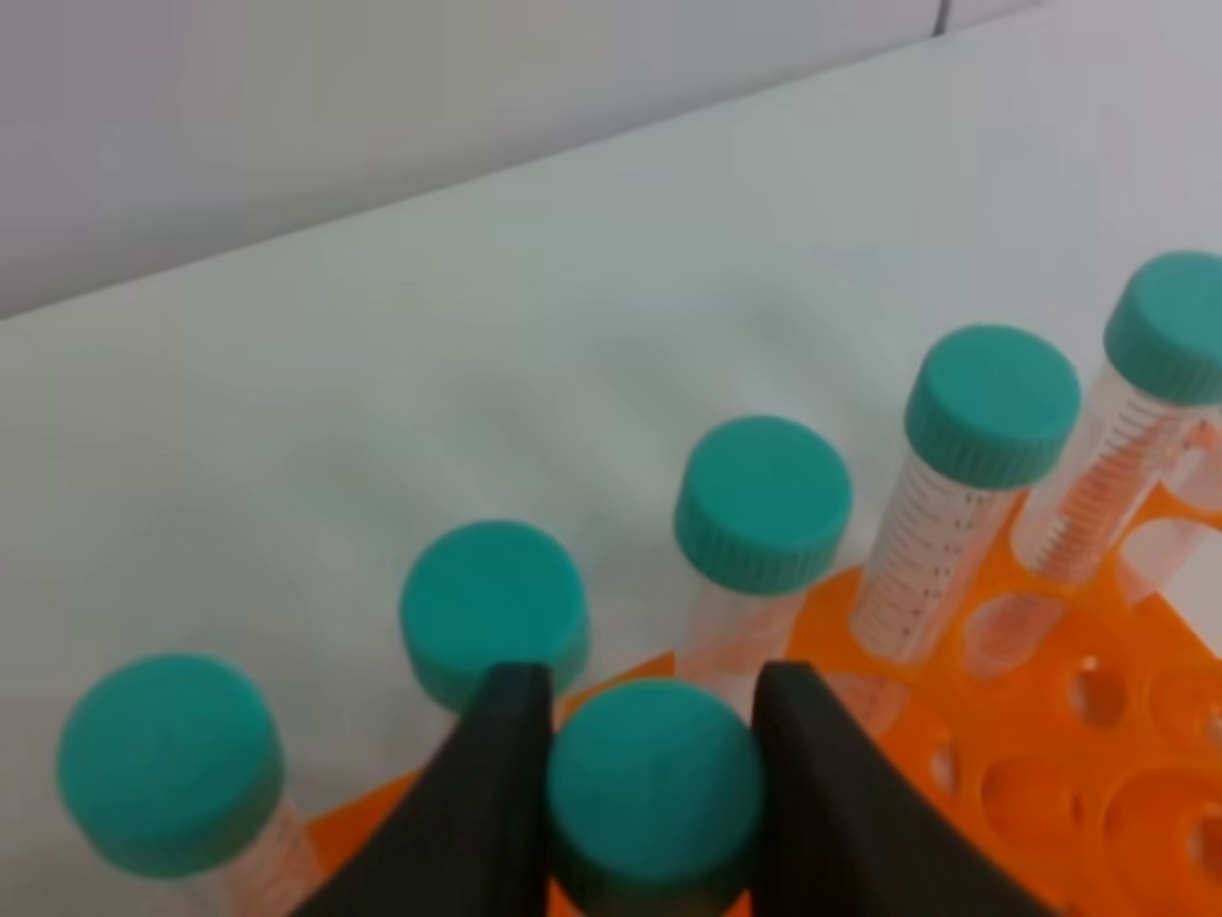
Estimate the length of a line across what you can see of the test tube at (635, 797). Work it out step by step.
Real size: about 1.9 cm
Edges: (548, 797), (762, 797)
Apparent size = 762 - 548 = 214 px
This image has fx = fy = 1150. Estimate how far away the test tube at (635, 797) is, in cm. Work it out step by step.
Depth = focal length * real size / apparent size = 1150 * 1.9 / 214 = 10.2 cm
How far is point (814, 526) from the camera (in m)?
0.13
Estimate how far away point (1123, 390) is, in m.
0.17
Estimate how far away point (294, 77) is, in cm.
29.9
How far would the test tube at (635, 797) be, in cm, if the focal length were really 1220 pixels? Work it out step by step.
Depth = focal length * real size / apparent size = 1220 * 1.9 / 214 = 10.8 cm
